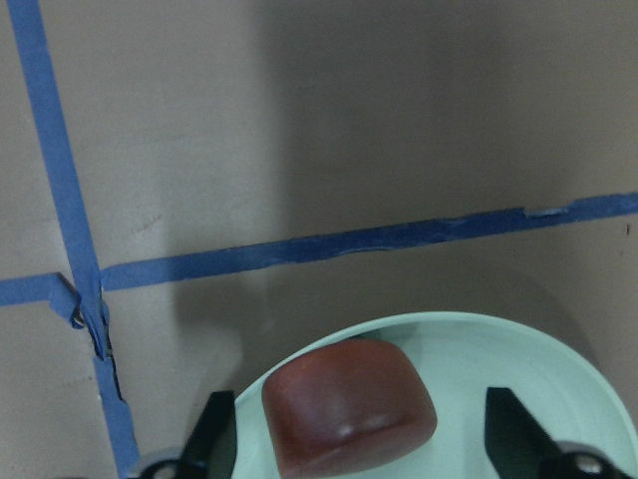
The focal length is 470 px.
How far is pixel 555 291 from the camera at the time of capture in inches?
8.26

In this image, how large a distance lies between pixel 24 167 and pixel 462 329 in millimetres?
177

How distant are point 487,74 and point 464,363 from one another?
0.118 meters

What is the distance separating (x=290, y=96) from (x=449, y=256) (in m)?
0.093

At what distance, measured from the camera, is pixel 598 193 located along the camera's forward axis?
202 mm

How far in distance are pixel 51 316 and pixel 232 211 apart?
0.269 feet

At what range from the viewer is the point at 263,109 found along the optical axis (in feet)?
0.573

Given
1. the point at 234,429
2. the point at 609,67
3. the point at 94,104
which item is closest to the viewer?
the point at 234,429

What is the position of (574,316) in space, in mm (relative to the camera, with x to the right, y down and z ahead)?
(114, 36, 214)

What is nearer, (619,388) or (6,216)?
(6,216)

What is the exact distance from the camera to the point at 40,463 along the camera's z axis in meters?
0.196

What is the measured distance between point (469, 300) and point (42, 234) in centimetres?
17.4

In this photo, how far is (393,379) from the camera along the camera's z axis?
0.522ft

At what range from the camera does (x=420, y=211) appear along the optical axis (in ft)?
0.633

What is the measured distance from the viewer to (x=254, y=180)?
0.180m

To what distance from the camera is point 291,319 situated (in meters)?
0.196

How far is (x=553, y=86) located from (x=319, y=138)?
9.7 cm

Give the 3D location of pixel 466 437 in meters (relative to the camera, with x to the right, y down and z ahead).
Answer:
(0.062, 0.089, 0.210)

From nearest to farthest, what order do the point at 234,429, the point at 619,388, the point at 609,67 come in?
the point at 234,429
the point at 609,67
the point at 619,388

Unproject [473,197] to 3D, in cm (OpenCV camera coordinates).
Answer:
(6.1, -1.7, 19.4)

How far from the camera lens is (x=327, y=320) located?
0.649 feet

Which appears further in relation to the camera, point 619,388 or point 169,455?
point 619,388
